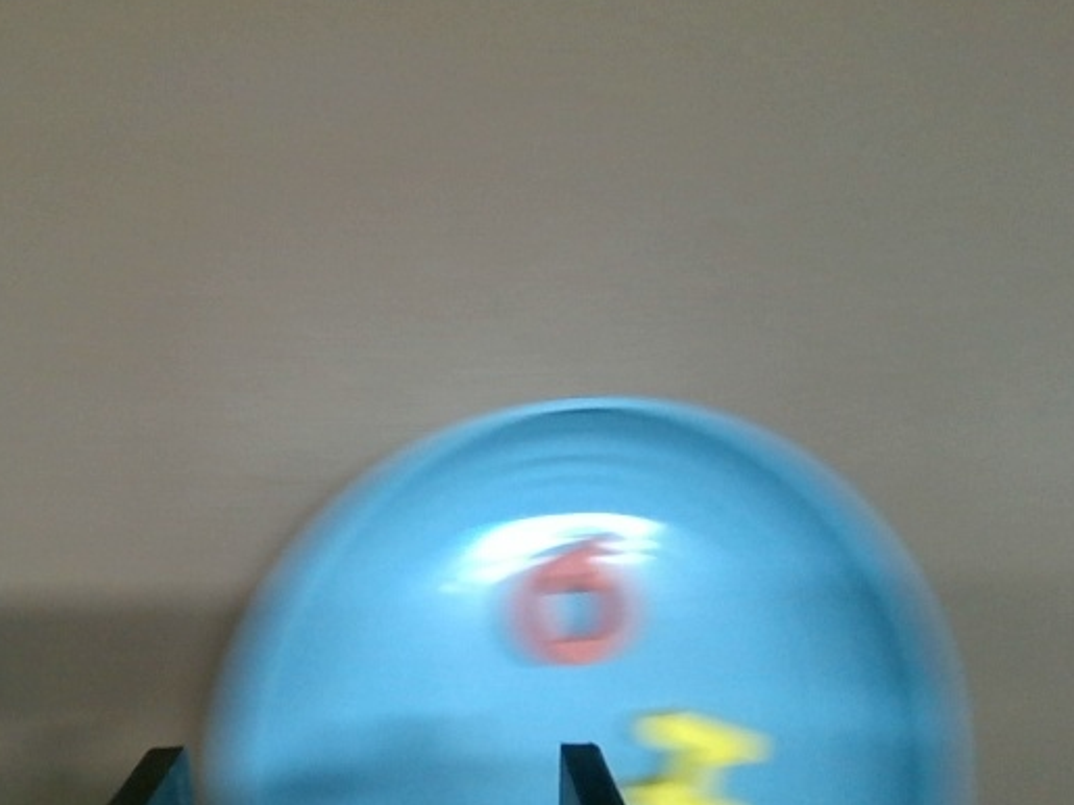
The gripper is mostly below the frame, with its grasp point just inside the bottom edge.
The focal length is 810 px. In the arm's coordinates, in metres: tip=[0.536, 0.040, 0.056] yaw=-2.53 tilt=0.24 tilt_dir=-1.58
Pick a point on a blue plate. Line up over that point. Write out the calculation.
Blue plate: at (639, 578)
Where the gripper would land: (358, 716)
Error right in the image ≈ 0.080 m
Error up in the image ≈ 0.034 m
Image right, in the arm's axes = (cos(yaw), sin(yaw)) = (cos(-2.53), sin(-2.53)) = (-0.819, -0.574)
Image up, in the arm's axes = (-sin(yaw), cos(yaw)) = (0.574, -0.819)
Move = error right · image right + error up · image up = 0.080 · (-0.819, -0.574) + 0.034 · (0.574, -0.819) = (-0.046, -0.074) m
New position = tip + move = (0.536, 0.040) + (-0.046, -0.074) = (0.490, -0.034) m
Length of the move = √((-0.046)² + (-0.074)²) = 0.087 m
Lined up before moving (within 0.02 m)? 0.087 ≥ 0.02, so no
